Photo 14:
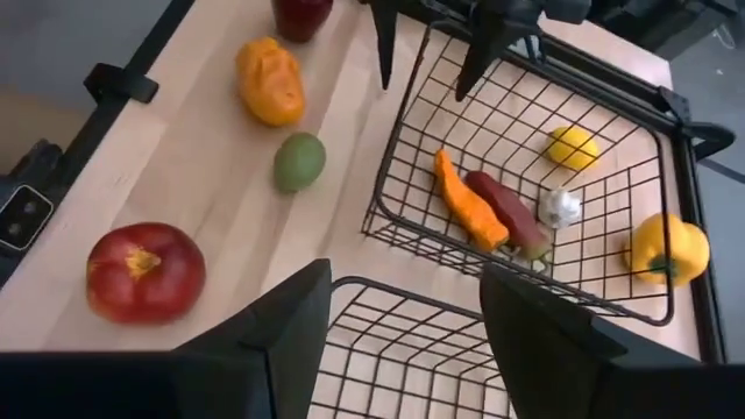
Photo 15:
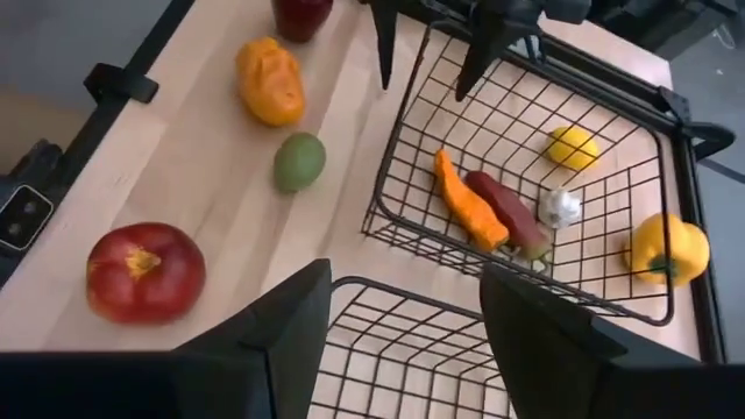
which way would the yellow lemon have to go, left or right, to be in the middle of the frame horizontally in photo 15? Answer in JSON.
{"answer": "left"}
